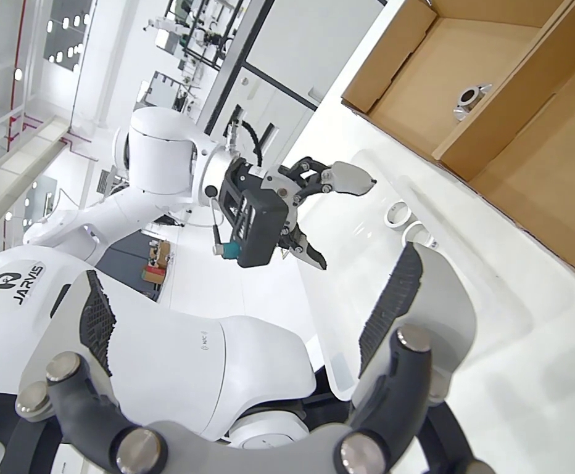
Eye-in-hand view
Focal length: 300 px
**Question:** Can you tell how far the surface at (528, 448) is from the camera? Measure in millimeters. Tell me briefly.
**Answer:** The camera is 259 mm from the surface at (528, 448).

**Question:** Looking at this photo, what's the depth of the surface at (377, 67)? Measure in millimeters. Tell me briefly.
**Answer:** The camera is 597 mm from the surface at (377, 67).

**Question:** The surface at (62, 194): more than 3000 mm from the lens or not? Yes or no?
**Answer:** Yes

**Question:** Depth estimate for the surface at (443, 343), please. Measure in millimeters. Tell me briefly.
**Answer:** Looks like 79 mm.

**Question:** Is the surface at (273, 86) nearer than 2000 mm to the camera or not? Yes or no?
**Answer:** Yes

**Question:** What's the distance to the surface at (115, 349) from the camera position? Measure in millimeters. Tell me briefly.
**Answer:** It's about 402 mm away.

